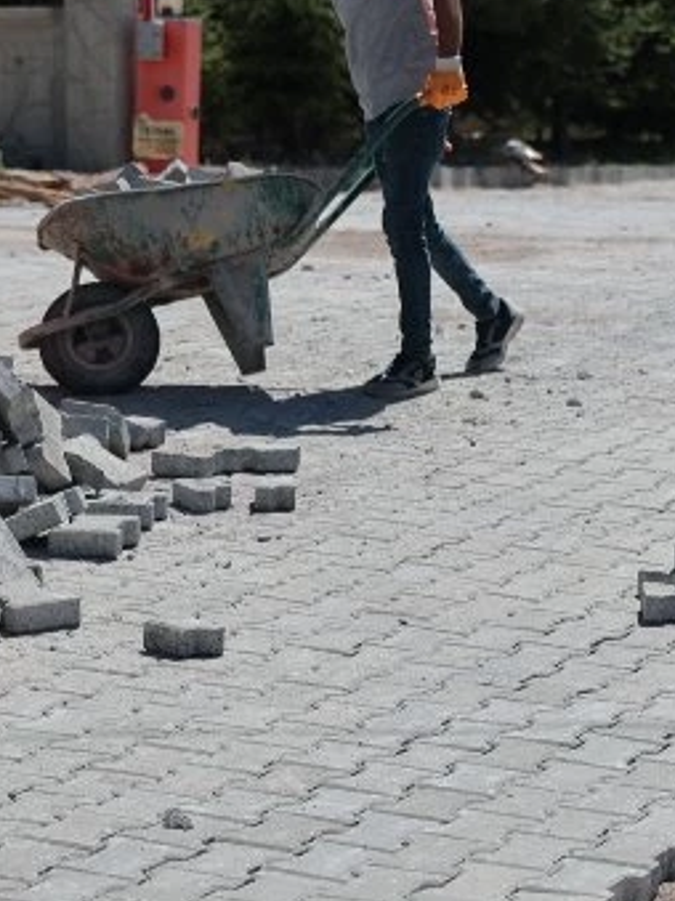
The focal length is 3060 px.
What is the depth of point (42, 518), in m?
8.49
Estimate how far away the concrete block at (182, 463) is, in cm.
956.2
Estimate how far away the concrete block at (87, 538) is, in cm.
852.3
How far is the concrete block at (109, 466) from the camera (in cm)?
919.5
